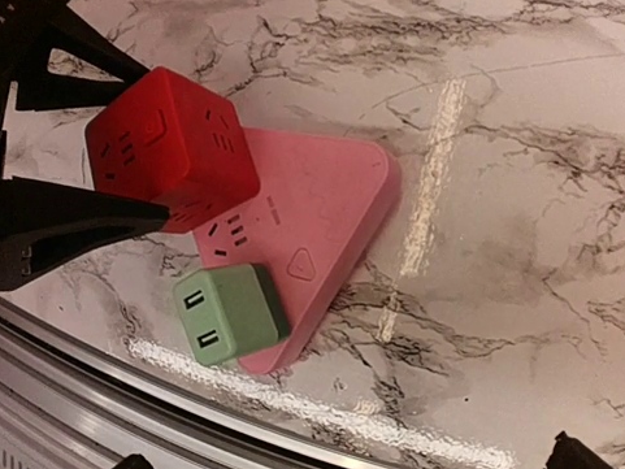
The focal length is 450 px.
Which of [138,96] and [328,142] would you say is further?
[328,142]

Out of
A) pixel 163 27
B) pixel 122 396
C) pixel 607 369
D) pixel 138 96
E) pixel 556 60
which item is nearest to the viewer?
pixel 138 96

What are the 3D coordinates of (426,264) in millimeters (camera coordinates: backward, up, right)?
(-245, -16, 64)

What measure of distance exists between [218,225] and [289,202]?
0.043 metres

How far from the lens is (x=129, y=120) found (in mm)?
192

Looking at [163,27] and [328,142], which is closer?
[328,142]

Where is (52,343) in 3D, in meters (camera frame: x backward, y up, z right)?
(-0.296, -0.080, -0.198)

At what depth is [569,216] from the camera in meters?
0.230

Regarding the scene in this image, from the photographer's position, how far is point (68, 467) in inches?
11.03

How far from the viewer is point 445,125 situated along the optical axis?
0.829ft

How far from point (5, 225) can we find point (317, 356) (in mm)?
181

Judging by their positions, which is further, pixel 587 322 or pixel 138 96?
pixel 587 322

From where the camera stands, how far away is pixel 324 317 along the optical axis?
0.254 metres

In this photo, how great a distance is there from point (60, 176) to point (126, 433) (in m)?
0.198

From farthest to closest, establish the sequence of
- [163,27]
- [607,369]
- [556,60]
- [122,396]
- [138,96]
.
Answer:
[163,27]
[122,396]
[556,60]
[607,369]
[138,96]

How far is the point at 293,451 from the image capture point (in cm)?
24.8

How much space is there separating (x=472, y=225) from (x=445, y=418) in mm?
111

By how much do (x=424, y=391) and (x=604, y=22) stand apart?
0.271m

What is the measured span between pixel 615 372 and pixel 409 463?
133 mm

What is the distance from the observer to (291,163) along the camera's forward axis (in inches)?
8.83

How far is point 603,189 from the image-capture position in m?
0.227

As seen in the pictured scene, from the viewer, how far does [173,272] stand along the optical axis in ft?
0.914

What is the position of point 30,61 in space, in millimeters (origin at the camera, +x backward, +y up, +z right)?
(-168, 80, -129)
